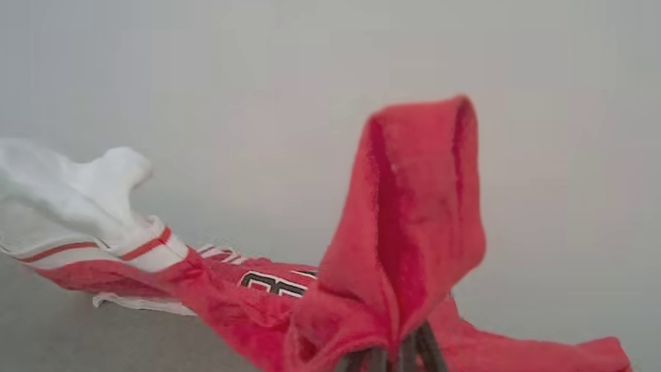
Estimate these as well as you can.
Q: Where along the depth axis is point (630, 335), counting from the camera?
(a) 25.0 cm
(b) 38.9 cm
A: b
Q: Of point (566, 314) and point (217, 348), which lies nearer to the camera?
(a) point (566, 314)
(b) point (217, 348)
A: b
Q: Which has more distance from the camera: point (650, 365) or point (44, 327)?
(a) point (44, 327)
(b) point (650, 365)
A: b
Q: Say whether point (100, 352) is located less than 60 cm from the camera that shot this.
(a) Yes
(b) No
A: a
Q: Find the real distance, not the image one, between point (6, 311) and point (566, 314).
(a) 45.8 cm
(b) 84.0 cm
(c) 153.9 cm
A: a
